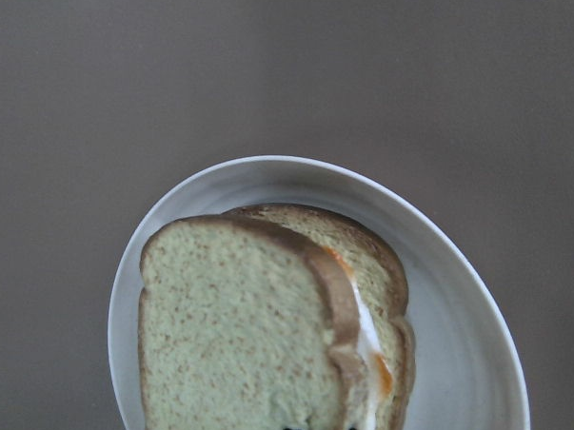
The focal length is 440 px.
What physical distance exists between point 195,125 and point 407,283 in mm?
137

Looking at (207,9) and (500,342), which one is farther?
(207,9)

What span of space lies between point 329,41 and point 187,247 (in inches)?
4.39

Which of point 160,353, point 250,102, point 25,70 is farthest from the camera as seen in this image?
point 25,70

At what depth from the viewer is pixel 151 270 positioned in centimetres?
19.2

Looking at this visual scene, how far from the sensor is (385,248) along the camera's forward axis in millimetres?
186

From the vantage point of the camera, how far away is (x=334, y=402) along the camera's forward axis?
0.157 meters

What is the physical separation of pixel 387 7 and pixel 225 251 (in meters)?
0.123

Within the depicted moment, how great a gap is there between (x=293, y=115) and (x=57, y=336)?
0.239 meters

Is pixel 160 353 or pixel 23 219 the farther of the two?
pixel 23 219

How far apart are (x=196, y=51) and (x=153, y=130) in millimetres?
51

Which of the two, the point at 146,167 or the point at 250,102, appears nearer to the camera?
the point at 250,102

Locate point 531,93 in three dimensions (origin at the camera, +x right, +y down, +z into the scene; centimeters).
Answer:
(9.2, -4.6, 16.6)

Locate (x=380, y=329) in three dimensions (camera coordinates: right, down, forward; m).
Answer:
(0.038, 0.046, 0.178)

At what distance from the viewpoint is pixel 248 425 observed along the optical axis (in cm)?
17.5

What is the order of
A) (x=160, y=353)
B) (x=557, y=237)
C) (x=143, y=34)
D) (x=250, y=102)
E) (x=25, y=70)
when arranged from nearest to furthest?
(x=557, y=237), (x=160, y=353), (x=250, y=102), (x=143, y=34), (x=25, y=70)

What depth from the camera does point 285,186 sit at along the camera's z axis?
204mm

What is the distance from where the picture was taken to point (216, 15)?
22.4 cm

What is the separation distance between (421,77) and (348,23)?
4.1 cm

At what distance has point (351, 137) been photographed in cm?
19.8

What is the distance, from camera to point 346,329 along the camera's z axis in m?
0.159

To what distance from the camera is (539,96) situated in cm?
16.5

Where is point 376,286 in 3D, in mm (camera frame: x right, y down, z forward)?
(37, 29, 180)
